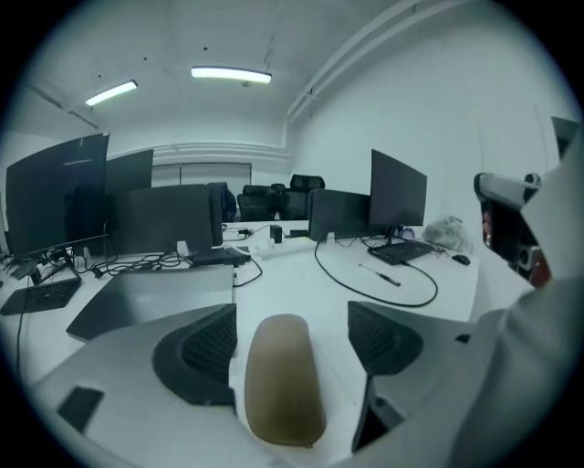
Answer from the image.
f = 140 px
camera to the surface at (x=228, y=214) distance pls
153.3 cm
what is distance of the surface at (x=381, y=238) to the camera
81.7 cm
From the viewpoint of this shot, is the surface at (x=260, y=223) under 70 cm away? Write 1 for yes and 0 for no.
0
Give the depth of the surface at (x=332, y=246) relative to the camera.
62.7 cm
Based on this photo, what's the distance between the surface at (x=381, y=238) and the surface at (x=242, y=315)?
90.9 cm
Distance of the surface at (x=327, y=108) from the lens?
182.5 cm
